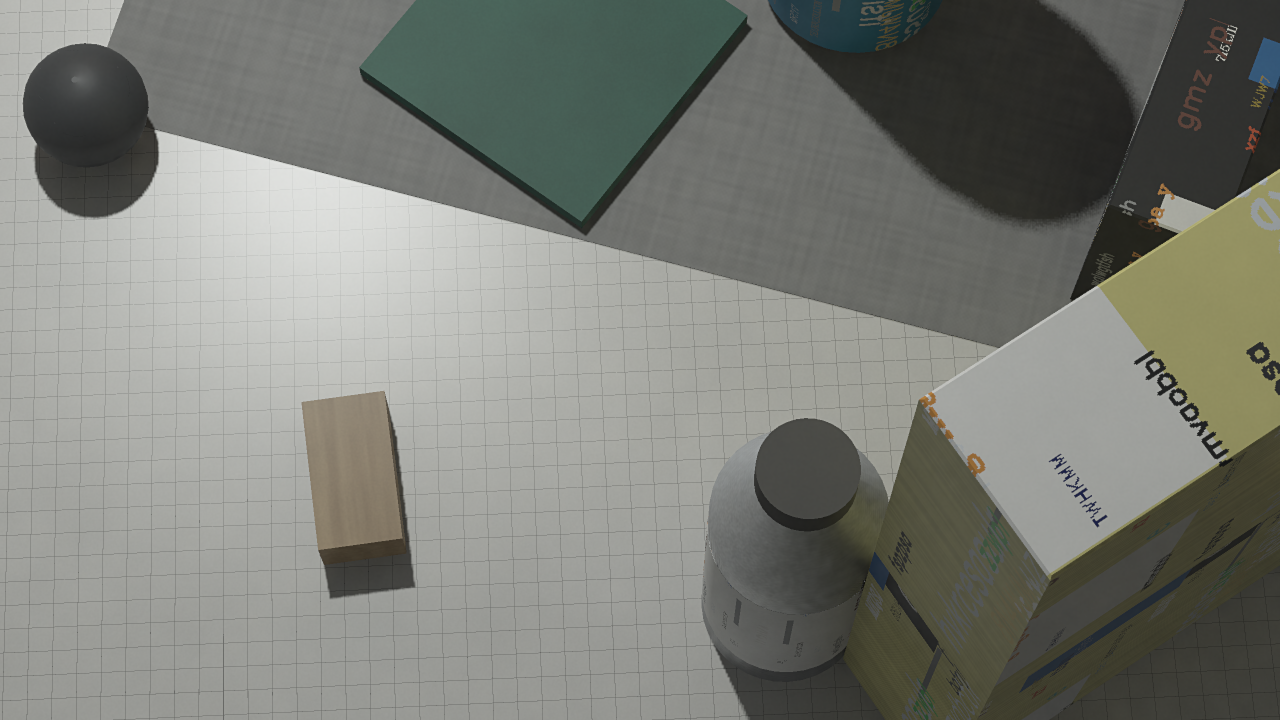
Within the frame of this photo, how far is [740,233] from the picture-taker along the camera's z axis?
1.023 m

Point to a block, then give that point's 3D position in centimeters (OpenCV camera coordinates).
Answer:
(353,478), at (-9.5, 3.9, 97.4)

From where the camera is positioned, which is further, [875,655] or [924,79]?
[924,79]

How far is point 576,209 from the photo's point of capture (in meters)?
1.019

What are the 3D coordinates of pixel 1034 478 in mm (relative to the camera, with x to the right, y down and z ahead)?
(95, 28, 704)

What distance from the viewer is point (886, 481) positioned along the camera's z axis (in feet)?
3.262

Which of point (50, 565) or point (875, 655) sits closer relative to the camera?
point (875, 655)

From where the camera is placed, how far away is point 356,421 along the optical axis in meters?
0.981

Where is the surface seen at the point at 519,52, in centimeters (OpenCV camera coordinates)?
(-4.3, -10.9, 103.8)

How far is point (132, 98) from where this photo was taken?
100.4 cm

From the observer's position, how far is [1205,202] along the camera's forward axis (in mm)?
933

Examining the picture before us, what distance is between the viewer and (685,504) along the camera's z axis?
0.991m

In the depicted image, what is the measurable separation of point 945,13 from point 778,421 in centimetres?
16.5

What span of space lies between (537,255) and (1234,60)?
246 millimetres

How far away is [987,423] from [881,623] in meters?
0.192

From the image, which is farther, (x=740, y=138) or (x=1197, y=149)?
(x=740, y=138)

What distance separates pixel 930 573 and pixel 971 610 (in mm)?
22

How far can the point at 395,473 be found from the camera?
98.3cm
